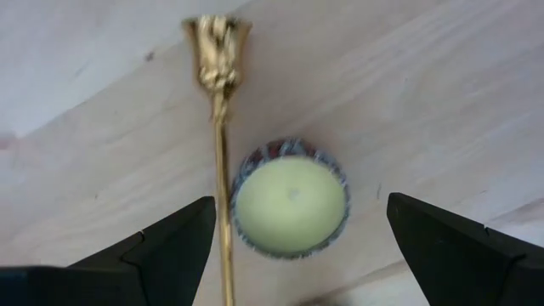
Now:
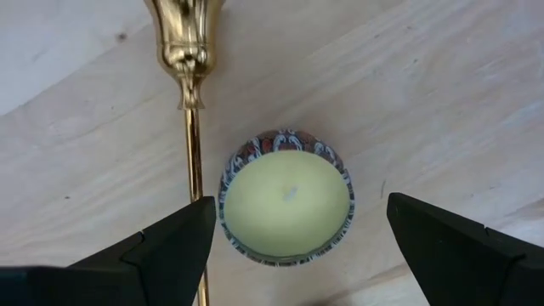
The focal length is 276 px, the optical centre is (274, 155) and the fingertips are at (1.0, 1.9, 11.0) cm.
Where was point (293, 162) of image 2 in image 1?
[296, 167]
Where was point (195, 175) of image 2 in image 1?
[223, 178]
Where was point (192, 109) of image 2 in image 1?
[222, 122]
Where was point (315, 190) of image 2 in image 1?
[315, 193]
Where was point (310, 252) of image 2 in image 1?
[311, 248]
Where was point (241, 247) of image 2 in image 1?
[251, 242]
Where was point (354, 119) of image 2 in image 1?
[351, 130]
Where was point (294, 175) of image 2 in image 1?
[297, 179]
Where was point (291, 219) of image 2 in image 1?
[294, 218]
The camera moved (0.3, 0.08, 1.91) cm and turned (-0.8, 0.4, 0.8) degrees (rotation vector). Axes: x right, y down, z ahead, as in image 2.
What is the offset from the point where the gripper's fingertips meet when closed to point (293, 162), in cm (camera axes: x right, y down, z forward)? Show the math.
Same point in image 1: (296, 167)
Lens distortion: small
Without the rotation = (296, 167) rotated by (0.8, -0.4, -0.8) degrees = (294, 163)
Disparity in x = 294 - 293 = 1 px, too small to triangulate
Depth by eye ≈ 11.4 cm
Right of the camera = (x - centre x) * depth / focal length = (293 - 274) * 11.4 / 276 = 0.8 cm
Down from the camera = (y - centre y) * depth / focal length = (162 - 155) * 11.4 / 276 = 0.3 cm
Offset = (right, down, depth) - fingertips = (0.8, 0.3, 11.4) - (1.0, 1.9, 11.0) = (-0.2, -1.6, 0.4) cm
Is that point where the fingertips would close? maybe
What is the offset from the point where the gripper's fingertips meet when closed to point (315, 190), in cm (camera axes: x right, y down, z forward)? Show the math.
Same point in image 1: (315, 193)
Lens distortion: small
Without the rotation = (315, 193) rotated by (0.8, -0.4, -0.8) degrees = (313, 188)
Disparity in x = 313 - 315 = -2 px, too small to triangulate
Depth by eye ≈ 11.9 cm
Right of the camera = (x - centre x) * depth / focal length = (315 - 274) * 11.9 / 276 = 1.8 cm
Down from the camera = (y - centre y) * depth / focal length = (190 - 155) * 11.9 / 276 = 1.5 cm
Offset = (right, down, depth) - fingertips = (1.8, 1.5, 11.9) - (1.0, 1.9, 11.0) = (0.8, -0.4, 0.9) cm
Is that point where the fingertips would close? maybe
